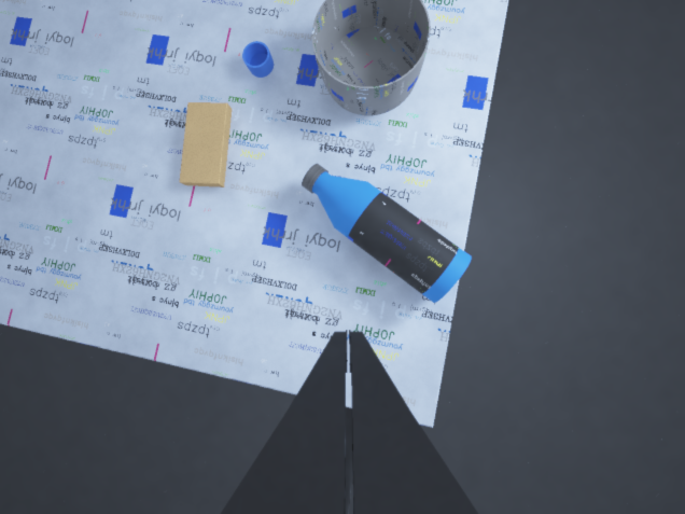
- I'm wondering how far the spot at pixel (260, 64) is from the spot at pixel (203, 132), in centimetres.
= 11
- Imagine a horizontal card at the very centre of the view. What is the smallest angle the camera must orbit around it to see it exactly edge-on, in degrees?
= 83
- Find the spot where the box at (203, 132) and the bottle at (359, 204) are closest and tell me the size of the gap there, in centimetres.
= 10
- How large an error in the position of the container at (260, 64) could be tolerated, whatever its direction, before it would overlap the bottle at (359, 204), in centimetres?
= 14
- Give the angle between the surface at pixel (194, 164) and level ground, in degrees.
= 0
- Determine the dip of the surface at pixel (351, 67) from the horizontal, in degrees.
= 0
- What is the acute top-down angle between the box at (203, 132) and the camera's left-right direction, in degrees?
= 86
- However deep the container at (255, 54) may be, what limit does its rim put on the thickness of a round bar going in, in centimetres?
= 3
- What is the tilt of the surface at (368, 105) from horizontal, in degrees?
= 86
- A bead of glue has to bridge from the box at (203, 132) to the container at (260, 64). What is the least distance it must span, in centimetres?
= 5
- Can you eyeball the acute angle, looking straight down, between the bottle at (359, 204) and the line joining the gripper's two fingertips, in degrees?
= 38
